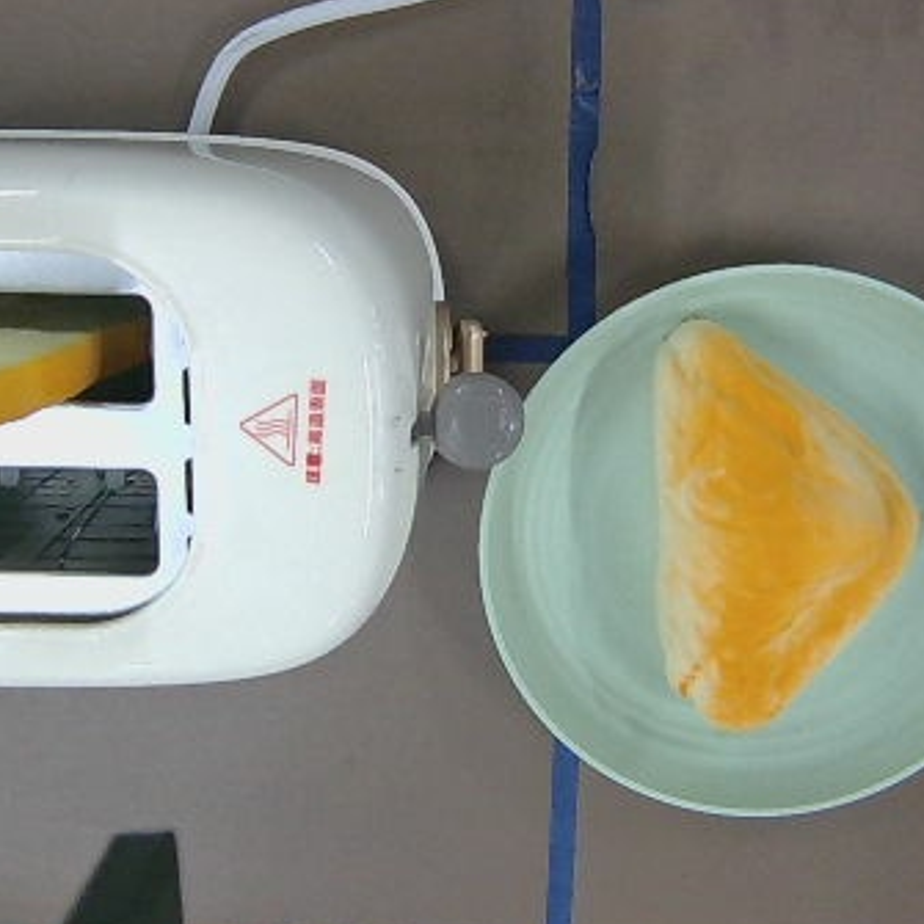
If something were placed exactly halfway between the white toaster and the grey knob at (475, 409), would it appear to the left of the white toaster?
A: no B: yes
A
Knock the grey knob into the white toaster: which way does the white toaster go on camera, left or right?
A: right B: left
B
